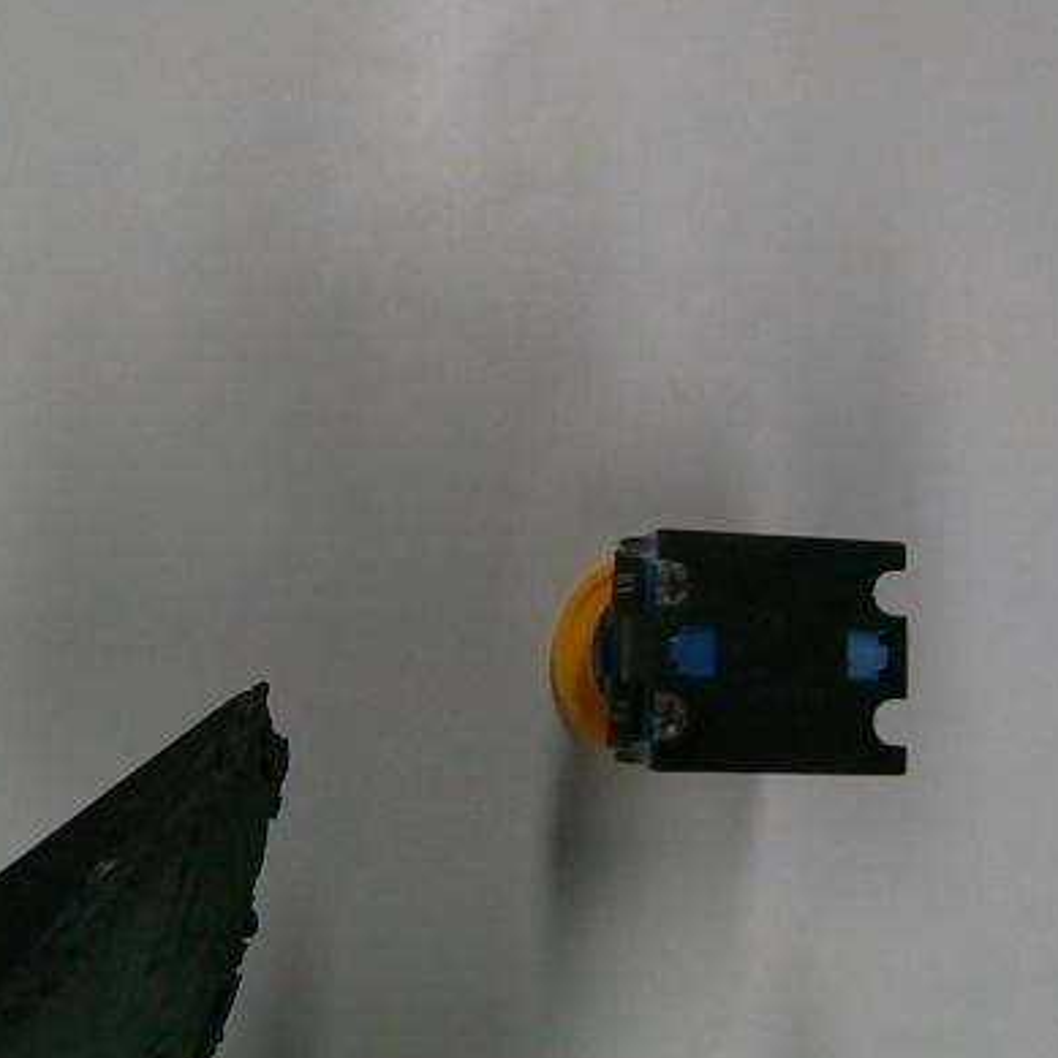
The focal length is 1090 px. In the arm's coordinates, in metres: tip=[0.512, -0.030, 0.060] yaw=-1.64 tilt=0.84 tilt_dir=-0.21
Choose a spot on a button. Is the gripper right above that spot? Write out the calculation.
Button: at (768, 651)
Spot straight below the gripper: (649, 760)
Error right in the image ≈ 0.015 m
Error up in the image ≈ 0.013 m
Image right, in the arm's axes = (cos(yaw), sin(yaw)) = (cos(-1.64), sin(-1.64)) = (-0.069, -0.998)
Image up, in the arm's axes = (-sin(yaw), cos(yaw)) = (0.998, -0.069)
Move = error right × image right + error up × image up = 0.015 × (-0.069, -0.998) + 0.013 × (0.998, -0.069) = (0.012, -0.016) m
Target = tip + move = (0.512, -0.030) + (0.012, -0.016) = (0.524, -0.046) m
Distance to move = √(0.012² + (-0.016)²) = 0.02000 m
Lined up (within 0.02 m)? 0.02000 ≥ 0.02, so no
